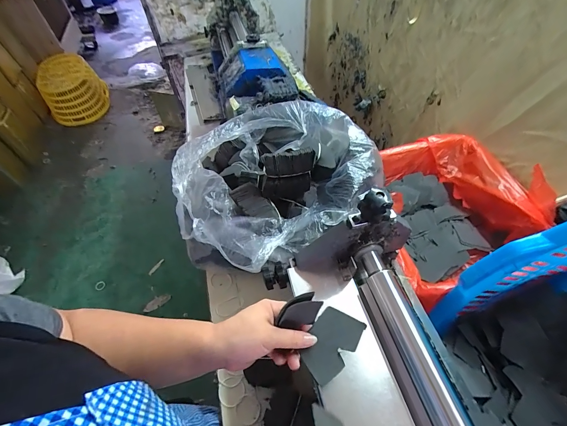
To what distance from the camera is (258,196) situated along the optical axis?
1.778 ft

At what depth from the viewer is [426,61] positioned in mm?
739

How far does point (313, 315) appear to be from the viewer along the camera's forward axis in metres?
0.34

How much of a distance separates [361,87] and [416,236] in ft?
2.26

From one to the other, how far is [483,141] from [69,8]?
101.96 inches

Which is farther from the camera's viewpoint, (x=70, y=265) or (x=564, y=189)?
(x=70, y=265)

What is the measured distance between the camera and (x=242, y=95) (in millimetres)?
775

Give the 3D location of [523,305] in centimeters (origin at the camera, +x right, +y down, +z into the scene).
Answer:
(44.3, 17.1, 51.2)

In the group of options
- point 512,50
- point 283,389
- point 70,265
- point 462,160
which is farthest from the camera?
point 70,265

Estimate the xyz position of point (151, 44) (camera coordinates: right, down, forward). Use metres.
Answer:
(-0.848, -1.085, 1.782)

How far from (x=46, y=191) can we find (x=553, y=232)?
2.09 meters

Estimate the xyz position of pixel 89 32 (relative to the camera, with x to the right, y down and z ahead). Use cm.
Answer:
(-130.8, -121.7, 187.0)

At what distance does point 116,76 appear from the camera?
194.9 centimetres

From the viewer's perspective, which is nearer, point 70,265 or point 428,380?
point 428,380

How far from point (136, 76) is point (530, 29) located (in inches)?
85.90

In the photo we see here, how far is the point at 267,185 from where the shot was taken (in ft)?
1.71

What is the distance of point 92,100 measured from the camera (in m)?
1.65

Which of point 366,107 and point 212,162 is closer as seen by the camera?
point 212,162

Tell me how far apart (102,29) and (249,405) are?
7.791 feet

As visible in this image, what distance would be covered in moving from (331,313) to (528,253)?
0.964 feet

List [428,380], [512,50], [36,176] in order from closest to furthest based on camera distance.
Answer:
[428,380], [512,50], [36,176]

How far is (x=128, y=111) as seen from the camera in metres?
1.82

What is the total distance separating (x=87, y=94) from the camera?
1640 millimetres
